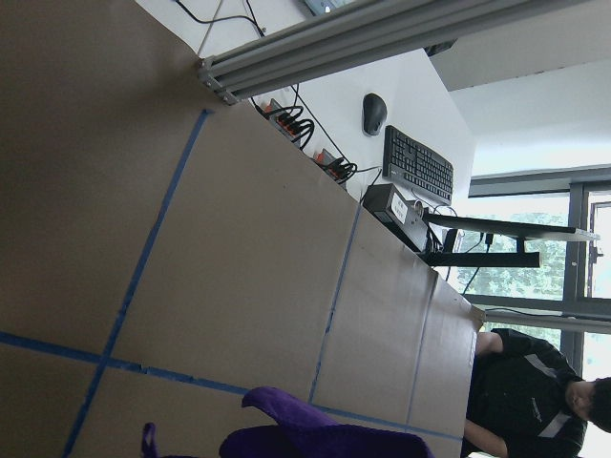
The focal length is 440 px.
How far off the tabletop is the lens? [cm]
48.6 cm

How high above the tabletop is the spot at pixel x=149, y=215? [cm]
0.0 cm

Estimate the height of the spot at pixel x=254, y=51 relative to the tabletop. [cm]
10.9 cm

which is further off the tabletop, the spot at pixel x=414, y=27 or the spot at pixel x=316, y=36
The spot at pixel x=414, y=27

